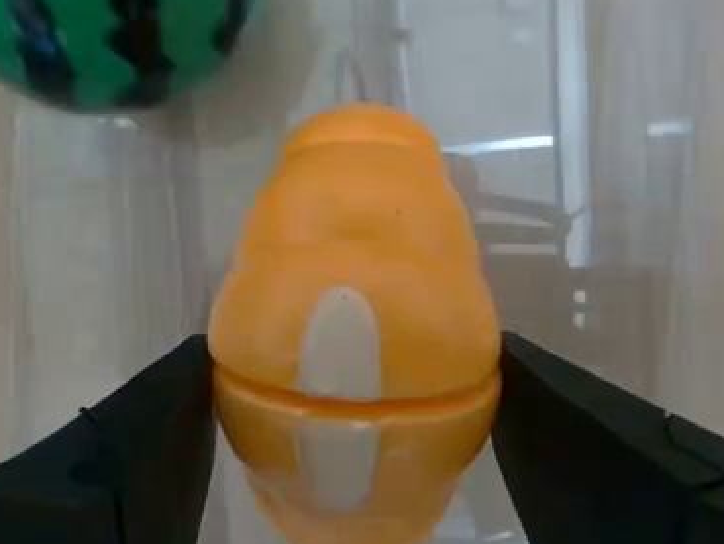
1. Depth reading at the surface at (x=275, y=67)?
14 centimetres
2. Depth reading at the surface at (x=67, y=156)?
14 centimetres
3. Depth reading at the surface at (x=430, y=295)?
8 centimetres
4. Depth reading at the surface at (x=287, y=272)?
8 centimetres
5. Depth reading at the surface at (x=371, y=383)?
7 centimetres
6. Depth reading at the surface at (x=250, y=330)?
8 centimetres
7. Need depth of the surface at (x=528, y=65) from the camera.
14 centimetres
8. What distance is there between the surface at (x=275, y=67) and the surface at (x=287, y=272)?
8 centimetres
